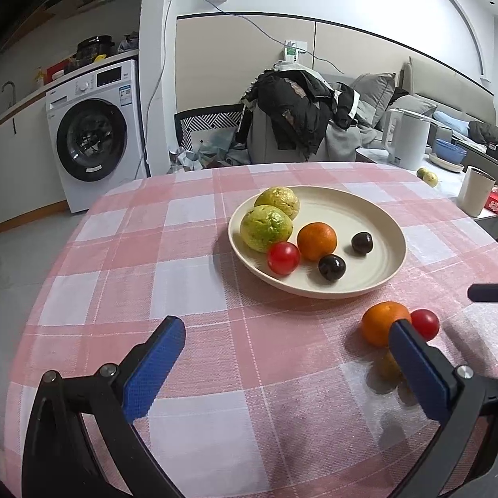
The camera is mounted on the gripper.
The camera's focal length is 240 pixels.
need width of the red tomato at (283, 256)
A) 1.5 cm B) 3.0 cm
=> B
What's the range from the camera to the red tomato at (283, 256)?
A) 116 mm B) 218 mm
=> B
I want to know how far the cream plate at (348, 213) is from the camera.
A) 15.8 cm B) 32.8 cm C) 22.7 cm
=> B
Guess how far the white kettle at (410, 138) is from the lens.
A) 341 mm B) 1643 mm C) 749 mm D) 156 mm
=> C
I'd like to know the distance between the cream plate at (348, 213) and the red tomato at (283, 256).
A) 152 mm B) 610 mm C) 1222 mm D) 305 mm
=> A
